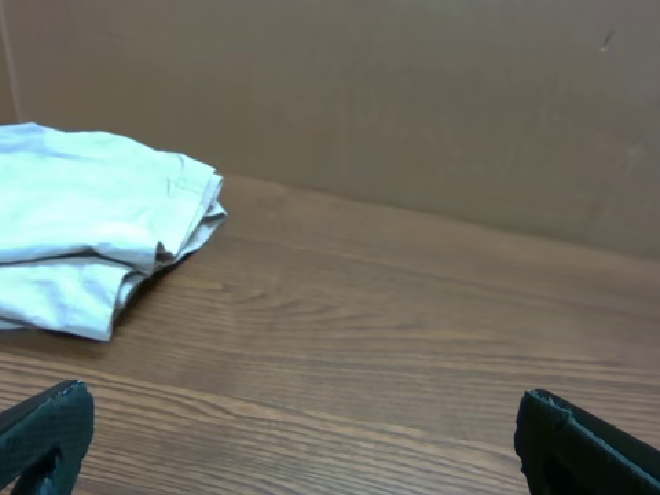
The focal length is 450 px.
[request] Who's closer to the camera, pixel (462, 22) or pixel (167, 399)? Return JSON.
[reply] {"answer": "pixel (167, 399)"}
[request] From where this photo was taken, how far away is pixel (72, 37) in inches? Return JSON.
[reply] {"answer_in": 20.9}
[request] At what distance from the camera does pixel (275, 248) appear in inches? Return JSON.
[reply] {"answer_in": 18.5}
[request] Pixel (165, 142) and pixel (356, 382): which is further from the camera? Return JSON.
[reply] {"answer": "pixel (165, 142)"}
[request] I'd like the distance from the camera to pixel (59, 33). Report lengths in inches. Return JSON.
[reply] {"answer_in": 20.8}
[request] how far away is pixel (167, 399) from pixel (462, 22)
Report lengths in inches. Return JSON.
[reply] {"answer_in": 19.6}
[request] Estimate how far pixel (356, 382) lies from pixel (59, 33) in the physical scene. Report lengths in inches. Return JSON.
[reply] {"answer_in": 21.4}
